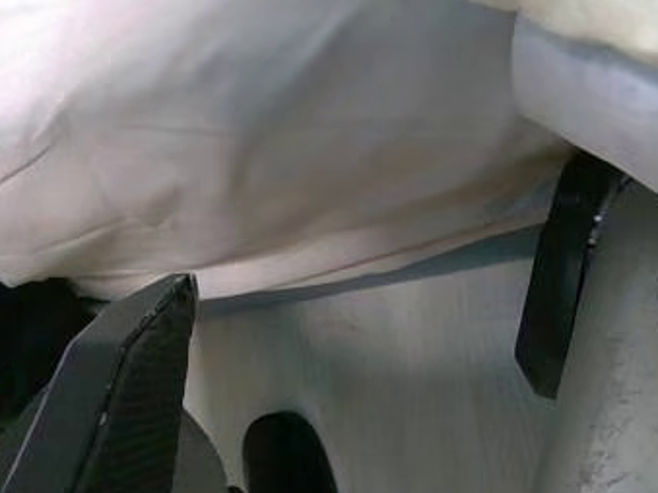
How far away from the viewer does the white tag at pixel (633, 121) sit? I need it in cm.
~19.4cm
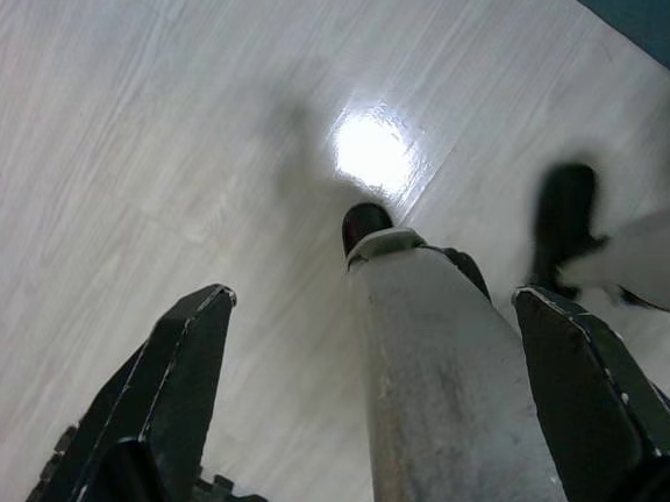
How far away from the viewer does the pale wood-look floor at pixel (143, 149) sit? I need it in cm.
~58.9cm
